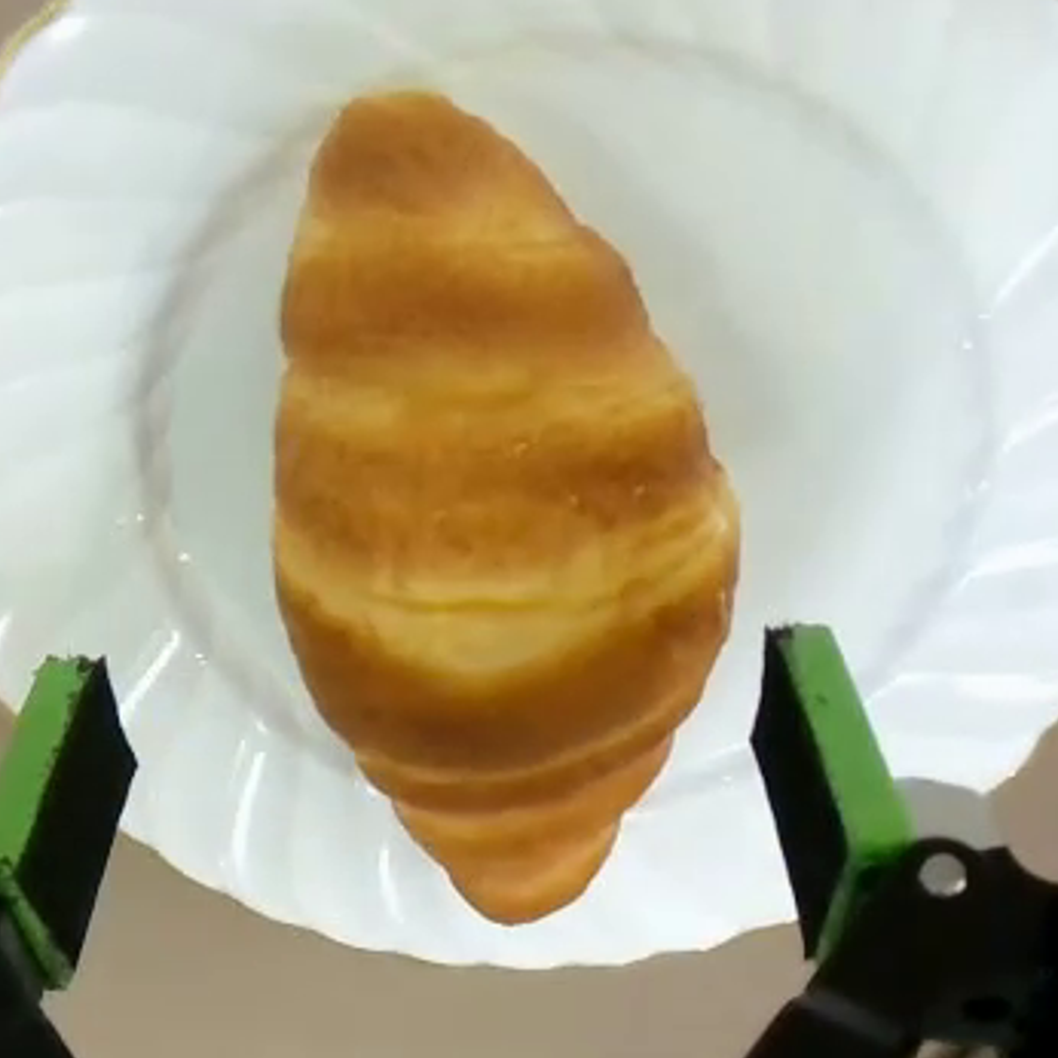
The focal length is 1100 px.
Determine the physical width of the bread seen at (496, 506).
Close to 6.6 cm.
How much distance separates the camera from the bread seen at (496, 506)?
13.7 cm, roughly.
